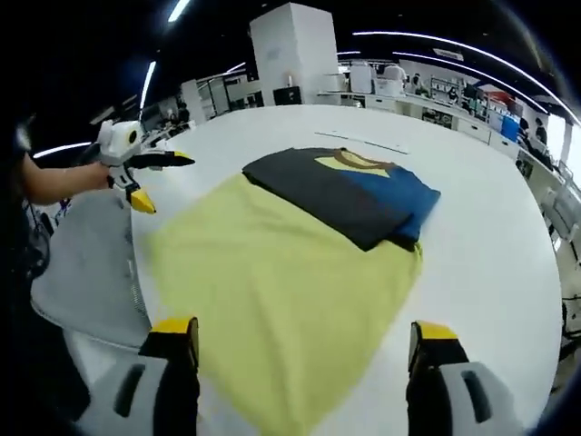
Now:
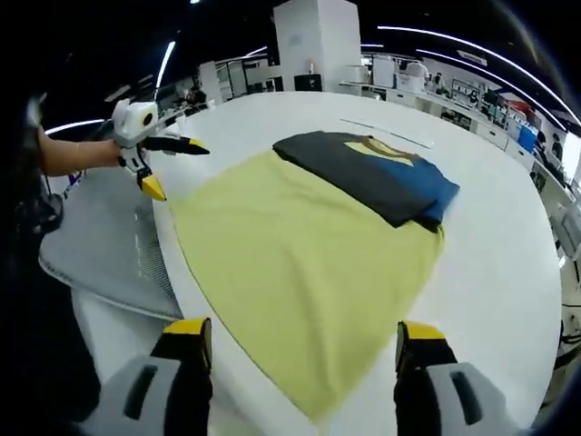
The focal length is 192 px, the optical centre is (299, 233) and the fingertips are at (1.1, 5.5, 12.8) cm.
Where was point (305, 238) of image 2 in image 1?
[269, 272]
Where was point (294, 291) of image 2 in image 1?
[258, 329]
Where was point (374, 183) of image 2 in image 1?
[344, 201]
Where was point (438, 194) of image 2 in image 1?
[416, 206]
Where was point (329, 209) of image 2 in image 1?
[296, 236]
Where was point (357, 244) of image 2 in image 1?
[322, 275]
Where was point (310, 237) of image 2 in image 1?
[274, 270]
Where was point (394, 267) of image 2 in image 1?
[363, 297]
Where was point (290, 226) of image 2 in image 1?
[254, 259]
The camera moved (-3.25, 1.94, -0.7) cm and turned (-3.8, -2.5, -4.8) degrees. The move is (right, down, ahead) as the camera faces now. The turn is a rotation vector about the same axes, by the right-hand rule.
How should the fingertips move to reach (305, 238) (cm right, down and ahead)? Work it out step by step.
In image 1: (269, 272)
Lens distortion: small
With the camera's turn undone = (269, 272) rotated by (3.8, 2.5, 4.8) degrees = (275, 256)
Shift in x = 275 - 305 = -30 px
Pixels from centre = 275 - 299 = -24 px
Depth = (focal length * move right - pixels from centre * move ahead) / shift = (192 * (-3.25) - (-24) * (-0.7)) / (-30) = (-624 - 16.8) / (-30) = -640.8 / (-30) = 21.4 cm
Right of the camera = (x - centre x) * depth / focal length = (305 - 299) * 21.4 / 192 = 0.7 cm
Down from the camera = (y - centre y) * depth / focal length = (238 - 233) * 21.4 / 192 = 0.6 cm
Offset = (right, down, depth) - fingertips = (0.7, 0.6, 21.4) - (1.1, 5.5, 12.8) = (-0.4, -4.9, 8.6) cm
If I closed now, would that point be between the fingertips? no
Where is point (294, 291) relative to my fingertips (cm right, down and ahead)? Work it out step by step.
In image 1: (258, 329)
Lens distortion: too large to triangulate
Depth by eye ~ 16.8 cm
Right of the camera ~ -0.5 cm
Down from the camera ~ 5.3 cm
Offset = (right, down, depth) - fingertips = (-0.5, 5.3, 16.8) - (1.1, 5.5, 12.8) = (-1.6, -0.2, 4.0) cm
If I closed now, would that point be between the fingertips? no
